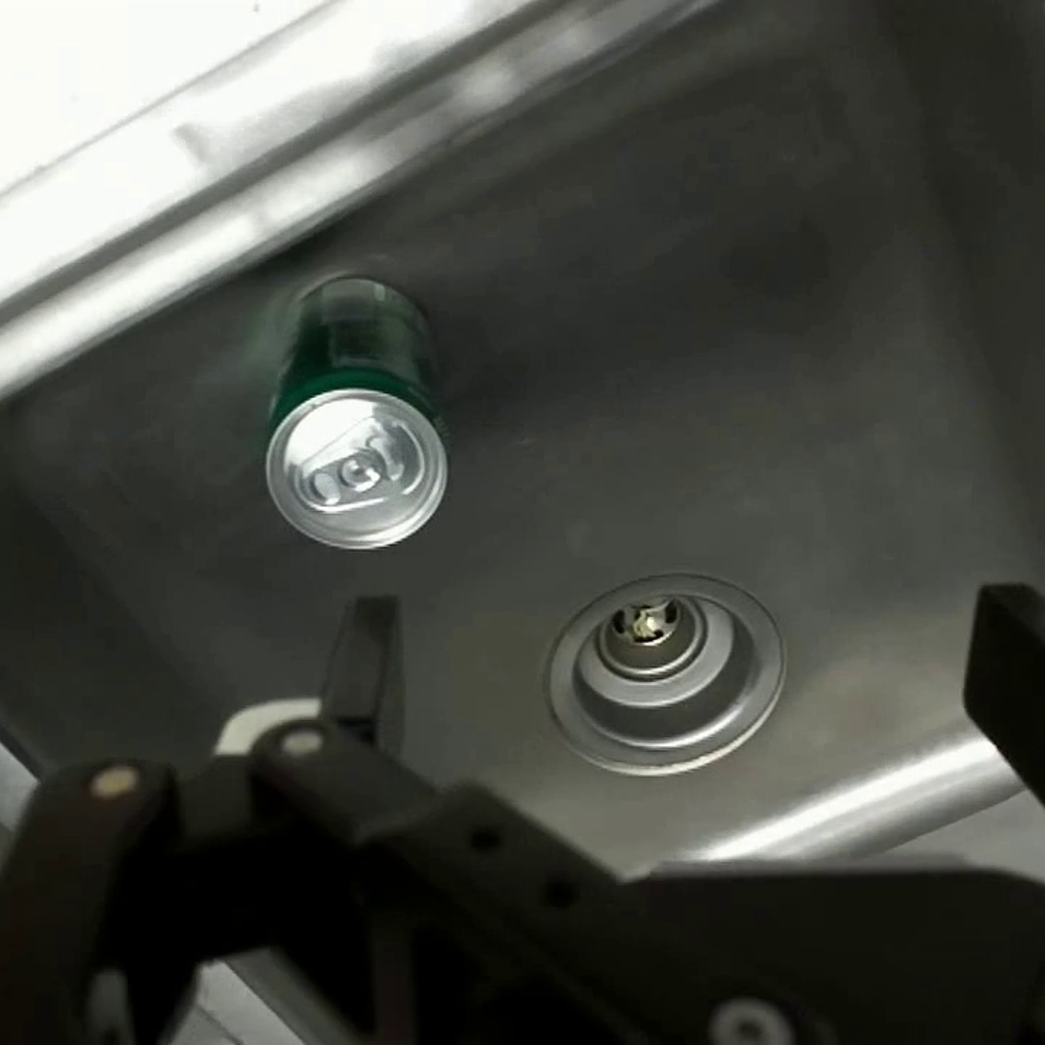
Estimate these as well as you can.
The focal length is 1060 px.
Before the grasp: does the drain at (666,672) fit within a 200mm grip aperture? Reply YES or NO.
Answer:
YES.
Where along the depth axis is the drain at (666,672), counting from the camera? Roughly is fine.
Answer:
About 509mm.
